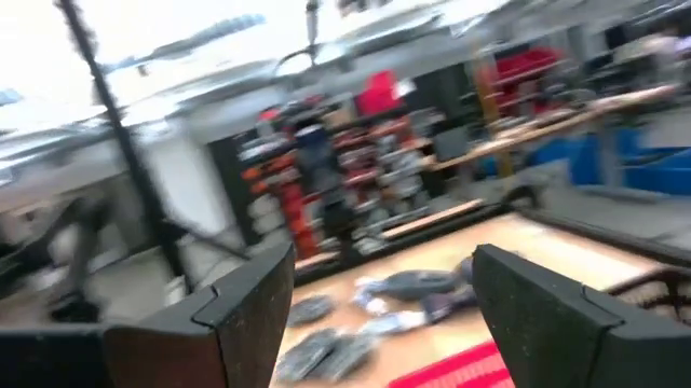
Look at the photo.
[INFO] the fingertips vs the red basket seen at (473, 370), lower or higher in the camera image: Higher.
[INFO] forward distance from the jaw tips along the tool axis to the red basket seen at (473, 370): 132 mm.
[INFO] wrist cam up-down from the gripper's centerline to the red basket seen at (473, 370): Down: 193 mm.
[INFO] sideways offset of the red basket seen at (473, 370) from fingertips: Right: 99 mm.
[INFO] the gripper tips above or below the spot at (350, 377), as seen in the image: Above.
